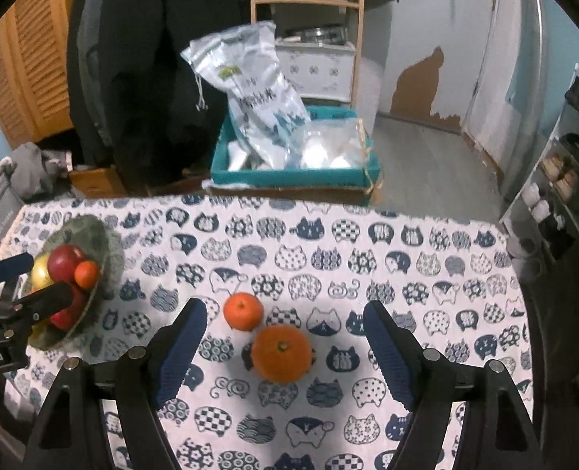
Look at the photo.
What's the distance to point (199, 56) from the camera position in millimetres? about 371 mm
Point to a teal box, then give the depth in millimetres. (287, 177), 477 mm
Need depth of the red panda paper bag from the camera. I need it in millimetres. not in this picture
